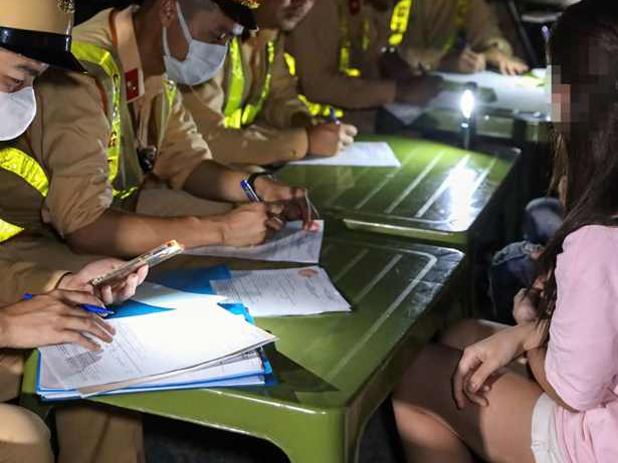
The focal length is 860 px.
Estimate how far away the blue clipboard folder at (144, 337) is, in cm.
141.4
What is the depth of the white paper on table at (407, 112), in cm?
339.1
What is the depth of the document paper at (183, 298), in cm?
170.4
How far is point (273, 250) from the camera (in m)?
2.018
